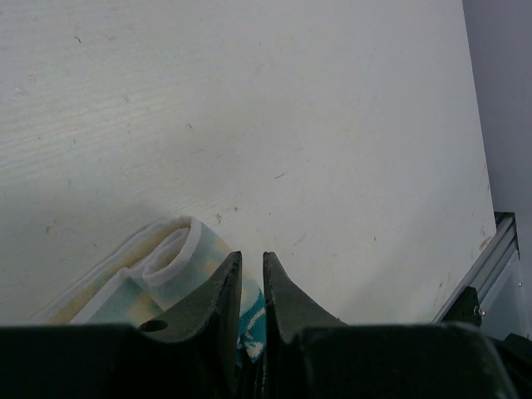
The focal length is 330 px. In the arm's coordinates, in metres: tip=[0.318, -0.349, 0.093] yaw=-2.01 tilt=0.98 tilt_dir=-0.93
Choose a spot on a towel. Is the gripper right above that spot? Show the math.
Towel: at (167, 245)
Spot straight below the gripper: (185, 236)
Error right in the picture ≈ -0.016 m
Error up in the picture ≈ -0.003 m
Picture right, in the arm's axes = (cos(yaw), sin(yaw)) = (cos(-2.01), sin(-2.01)) = (-0.425, -0.905)
Picture up, in the arm's axes = (-sin(yaw), cos(yaw)) = (0.905, -0.425)
Move = error right × picture right + error up × picture up = -0.016 × (-0.425, -0.905) + (-0.003) × (0.905, -0.425) = (0.004, 0.016) m
Target = tip + move = (0.318, -0.349) + (0.004, 0.016) = (0.322, -0.333) m
Length of the move = √(0.004² + 0.016²) = 0.016 m
Lined up (within 0.02 m)? 0.016 < 0.02, so yes
